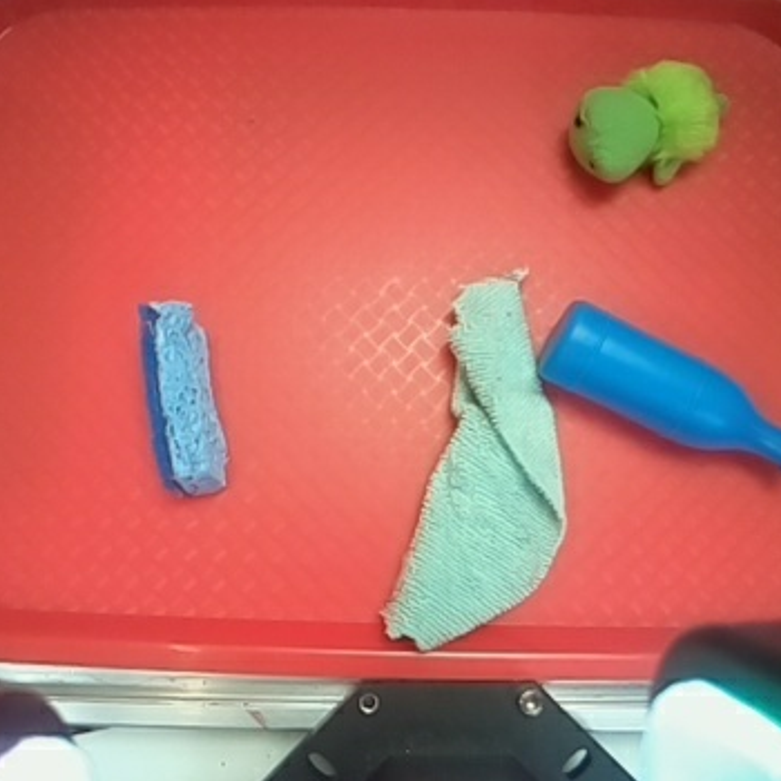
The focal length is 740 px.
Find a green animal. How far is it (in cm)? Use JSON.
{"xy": [654, 121], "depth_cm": 28.7}
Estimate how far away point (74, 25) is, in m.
0.30
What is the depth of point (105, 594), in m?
0.27
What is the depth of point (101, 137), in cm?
29.3
